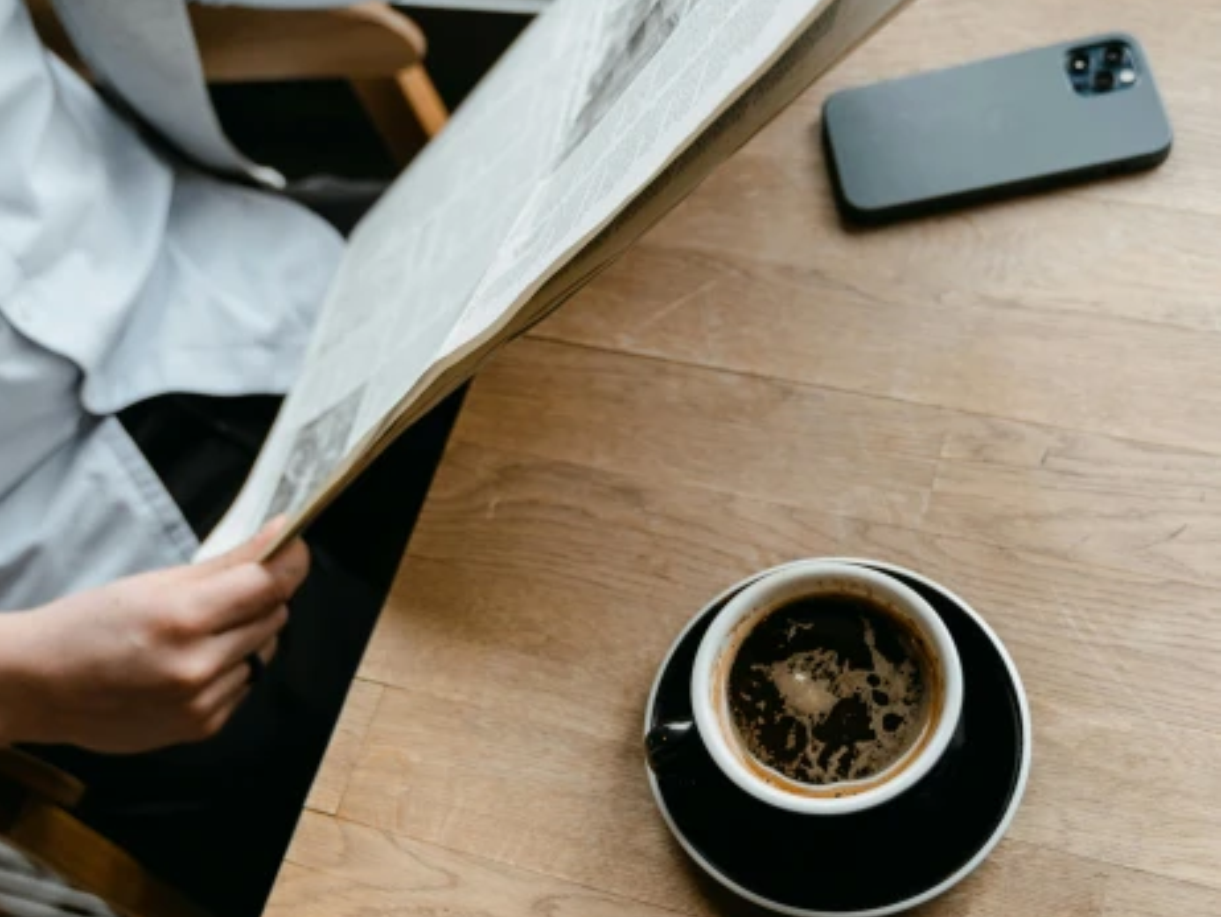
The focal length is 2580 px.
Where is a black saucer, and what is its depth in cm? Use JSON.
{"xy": [852, 841], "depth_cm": 97.7}
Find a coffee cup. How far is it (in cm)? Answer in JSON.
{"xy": [825, 688], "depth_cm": 100.0}
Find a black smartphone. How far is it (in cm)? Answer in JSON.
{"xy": [995, 128], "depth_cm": 113.2}
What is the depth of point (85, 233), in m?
1.32
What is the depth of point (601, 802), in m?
1.03
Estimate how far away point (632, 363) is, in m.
1.14
